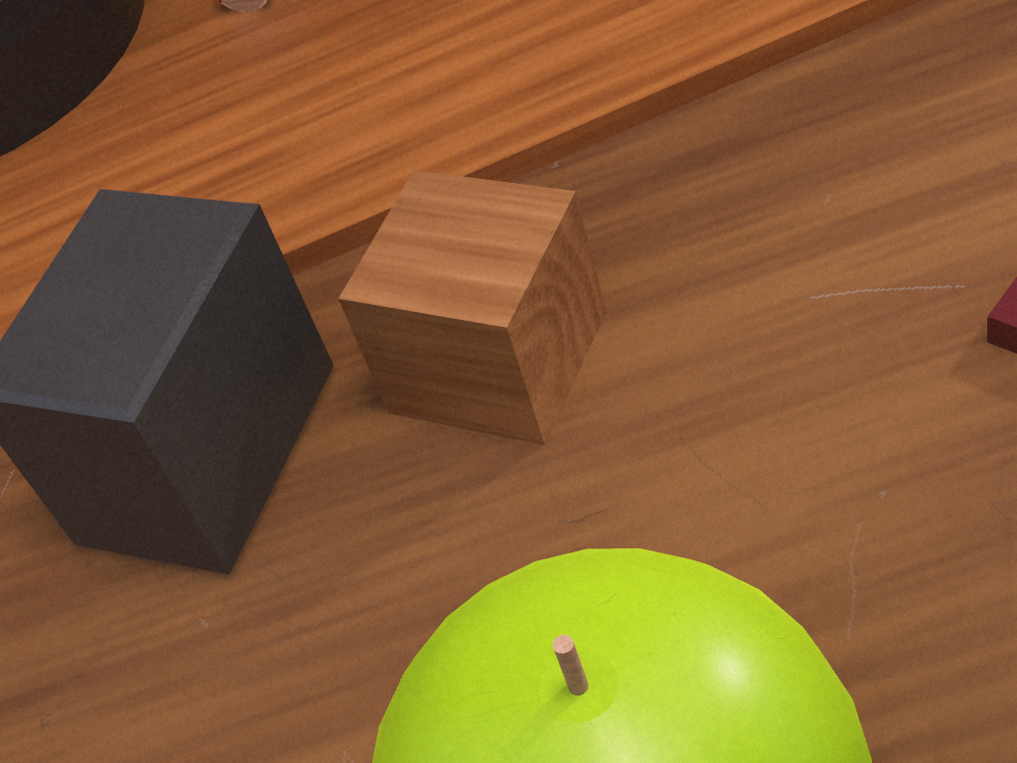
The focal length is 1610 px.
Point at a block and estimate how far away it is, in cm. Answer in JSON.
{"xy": [160, 378], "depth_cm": 26.8}
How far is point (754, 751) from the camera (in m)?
0.19
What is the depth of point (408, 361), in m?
0.30
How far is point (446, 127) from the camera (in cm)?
35.6
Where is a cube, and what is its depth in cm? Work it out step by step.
Pixel: (477, 304)
Edges: (448, 424), (497, 180)
Span in the image = sqrt((497 - 448)^2 + (424 - 180)^2) = 249 px
Actual span: about 4.7 cm
Depth = focal length * actual span / span in the image = 1610 * 4.7 / 249 = 30.4 cm
